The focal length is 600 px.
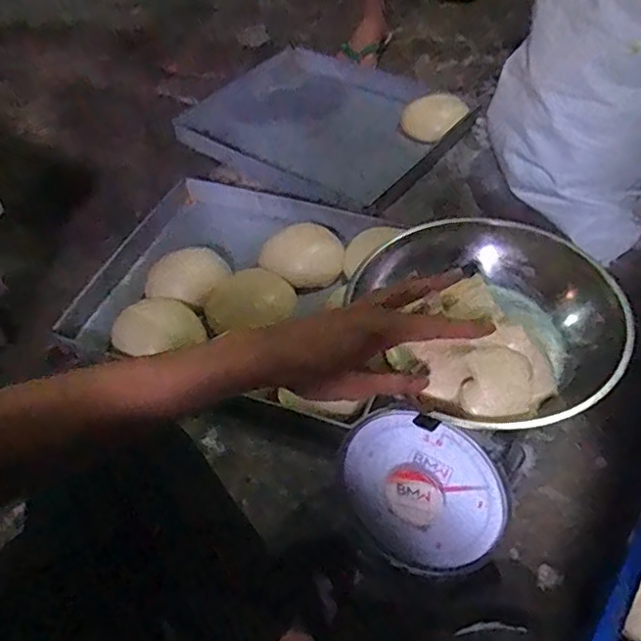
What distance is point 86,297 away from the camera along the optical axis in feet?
3.106

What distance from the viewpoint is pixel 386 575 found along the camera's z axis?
652 millimetres

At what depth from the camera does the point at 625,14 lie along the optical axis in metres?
0.812

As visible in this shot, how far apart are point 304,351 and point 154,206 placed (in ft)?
2.347

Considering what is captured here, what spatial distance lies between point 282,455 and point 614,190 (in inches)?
25.93

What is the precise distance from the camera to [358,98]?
1290mm

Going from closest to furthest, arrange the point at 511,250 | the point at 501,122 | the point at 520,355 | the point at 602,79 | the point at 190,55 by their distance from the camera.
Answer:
the point at 520,355 → the point at 511,250 → the point at 602,79 → the point at 501,122 → the point at 190,55

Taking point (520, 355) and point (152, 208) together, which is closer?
point (520, 355)

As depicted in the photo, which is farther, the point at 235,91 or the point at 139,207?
the point at 235,91

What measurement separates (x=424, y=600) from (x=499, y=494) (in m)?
0.149

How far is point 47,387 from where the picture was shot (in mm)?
401

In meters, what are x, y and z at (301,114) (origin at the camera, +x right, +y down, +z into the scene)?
(-0.039, -0.436, 1.292)

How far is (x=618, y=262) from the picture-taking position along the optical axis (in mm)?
942

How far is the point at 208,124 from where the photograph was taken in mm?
1265

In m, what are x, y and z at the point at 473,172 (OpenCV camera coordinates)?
(0.281, -0.271, 1.115)

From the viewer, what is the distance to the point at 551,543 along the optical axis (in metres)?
0.682

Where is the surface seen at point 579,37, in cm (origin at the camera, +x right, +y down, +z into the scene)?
(36.2, -39.4, 85.9)

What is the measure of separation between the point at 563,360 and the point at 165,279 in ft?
2.109

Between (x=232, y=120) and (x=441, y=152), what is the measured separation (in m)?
0.443

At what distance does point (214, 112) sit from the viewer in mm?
1281

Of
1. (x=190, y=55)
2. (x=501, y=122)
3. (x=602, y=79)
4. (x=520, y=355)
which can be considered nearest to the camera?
(x=520, y=355)

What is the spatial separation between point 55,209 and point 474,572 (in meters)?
0.898

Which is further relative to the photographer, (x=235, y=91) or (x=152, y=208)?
(x=235, y=91)
